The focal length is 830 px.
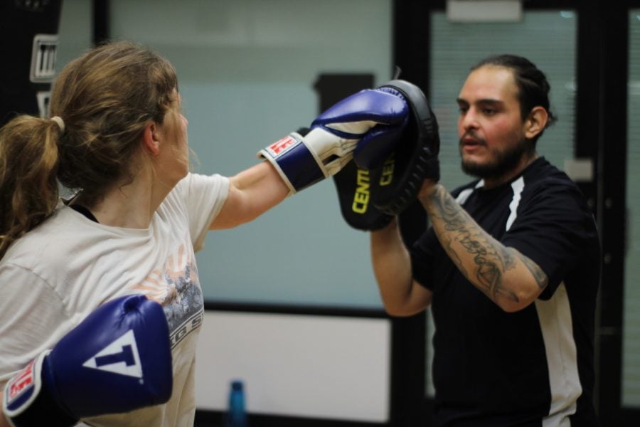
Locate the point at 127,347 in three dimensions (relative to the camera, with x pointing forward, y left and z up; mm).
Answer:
(1292, 299, -208)

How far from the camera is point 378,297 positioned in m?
3.91

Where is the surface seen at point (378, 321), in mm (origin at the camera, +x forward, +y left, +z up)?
(3854, -272, -499)

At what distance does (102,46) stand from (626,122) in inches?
109

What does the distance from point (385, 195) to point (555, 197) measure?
37 cm

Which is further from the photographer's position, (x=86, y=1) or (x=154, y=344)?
(x=86, y=1)

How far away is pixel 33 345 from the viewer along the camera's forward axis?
1.36 meters

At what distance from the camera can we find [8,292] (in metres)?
1.34

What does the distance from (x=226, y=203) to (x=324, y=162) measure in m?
0.25

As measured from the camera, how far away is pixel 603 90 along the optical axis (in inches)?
145

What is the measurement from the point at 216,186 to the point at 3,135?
48cm

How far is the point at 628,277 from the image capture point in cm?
371

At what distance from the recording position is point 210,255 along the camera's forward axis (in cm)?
406

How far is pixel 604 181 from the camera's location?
3695mm

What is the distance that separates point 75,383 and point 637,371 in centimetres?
309

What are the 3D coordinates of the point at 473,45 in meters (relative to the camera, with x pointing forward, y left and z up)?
(3.75, -0.69, 0.76)

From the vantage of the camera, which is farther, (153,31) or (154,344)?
(153,31)

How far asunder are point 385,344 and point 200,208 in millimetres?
2249

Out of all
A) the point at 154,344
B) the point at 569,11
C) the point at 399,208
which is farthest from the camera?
the point at 569,11

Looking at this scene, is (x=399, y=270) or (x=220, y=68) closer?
(x=399, y=270)

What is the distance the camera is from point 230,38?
399 cm

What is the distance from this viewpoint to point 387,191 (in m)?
1.90

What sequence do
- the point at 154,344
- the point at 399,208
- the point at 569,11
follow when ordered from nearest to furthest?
the point at 154,344 < the point at 399,208 < the point at 569,11
